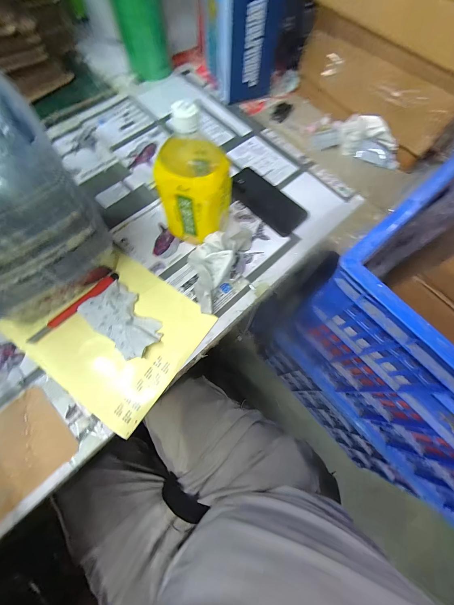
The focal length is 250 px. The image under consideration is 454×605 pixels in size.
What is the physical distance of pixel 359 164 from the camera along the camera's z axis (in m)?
0.539

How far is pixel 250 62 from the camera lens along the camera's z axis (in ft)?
1.665

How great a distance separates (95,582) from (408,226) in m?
0.992

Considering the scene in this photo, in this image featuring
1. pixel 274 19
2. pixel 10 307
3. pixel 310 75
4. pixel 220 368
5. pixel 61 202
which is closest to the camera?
pixel 61 202

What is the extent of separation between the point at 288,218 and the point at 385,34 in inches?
13.38

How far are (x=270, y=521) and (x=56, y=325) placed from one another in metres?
0.398

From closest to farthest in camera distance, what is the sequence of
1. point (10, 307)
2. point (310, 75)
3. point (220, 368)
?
point (10, 307) → point (310, 75) → point (220, 368)

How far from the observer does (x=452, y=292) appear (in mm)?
366

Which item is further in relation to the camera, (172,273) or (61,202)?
(172,273)

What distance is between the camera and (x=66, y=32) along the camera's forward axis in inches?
22.66

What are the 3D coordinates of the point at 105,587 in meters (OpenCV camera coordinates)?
(-0.202, 0.476, 0.410)

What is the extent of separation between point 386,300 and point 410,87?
42.0 centimetres

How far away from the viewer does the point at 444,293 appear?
377 millimetres

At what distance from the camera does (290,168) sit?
51.2 centimetres

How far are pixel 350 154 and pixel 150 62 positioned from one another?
0.512 metres

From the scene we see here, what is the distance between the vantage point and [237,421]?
0.490 meters

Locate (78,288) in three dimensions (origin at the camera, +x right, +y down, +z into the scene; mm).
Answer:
(-232, -22, 384)

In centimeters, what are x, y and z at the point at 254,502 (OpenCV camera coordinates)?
(4.0, 29.2, 35.9)

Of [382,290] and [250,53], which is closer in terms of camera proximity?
[382,290]

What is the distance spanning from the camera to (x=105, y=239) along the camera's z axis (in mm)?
349

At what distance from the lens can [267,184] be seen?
0.487 metres

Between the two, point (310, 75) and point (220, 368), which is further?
point (220, 368)

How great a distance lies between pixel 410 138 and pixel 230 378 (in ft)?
3.363
